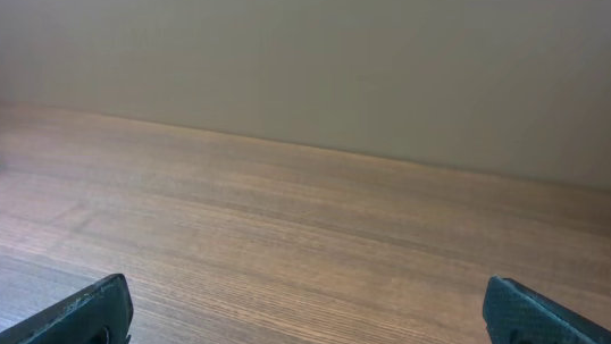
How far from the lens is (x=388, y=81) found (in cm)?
56.0

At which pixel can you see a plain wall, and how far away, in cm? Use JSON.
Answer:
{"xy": [331, 34], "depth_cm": 55.2}

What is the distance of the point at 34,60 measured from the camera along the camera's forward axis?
29.02 inches

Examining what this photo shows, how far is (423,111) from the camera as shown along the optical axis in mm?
566

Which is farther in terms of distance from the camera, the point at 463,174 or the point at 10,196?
the point at 463,174

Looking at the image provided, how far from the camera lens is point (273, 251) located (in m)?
0.40

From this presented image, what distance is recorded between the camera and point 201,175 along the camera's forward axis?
21.34 inches

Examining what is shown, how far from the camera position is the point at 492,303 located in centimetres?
9.2

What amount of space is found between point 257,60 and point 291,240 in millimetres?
328

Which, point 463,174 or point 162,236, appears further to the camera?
point 463,174

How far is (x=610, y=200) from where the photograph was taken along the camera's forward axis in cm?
52.0

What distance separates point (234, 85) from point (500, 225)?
0.46 meters

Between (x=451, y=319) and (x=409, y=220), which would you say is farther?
(x=409, y=220)

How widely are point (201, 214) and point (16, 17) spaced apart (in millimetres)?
601

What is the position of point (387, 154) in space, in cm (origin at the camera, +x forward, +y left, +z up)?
(61.6, -13.9, 2.9)

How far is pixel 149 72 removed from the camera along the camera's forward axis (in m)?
0.67

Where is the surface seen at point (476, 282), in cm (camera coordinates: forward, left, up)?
(36.5, -17.1, -11.0)

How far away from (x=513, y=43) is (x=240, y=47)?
411mm
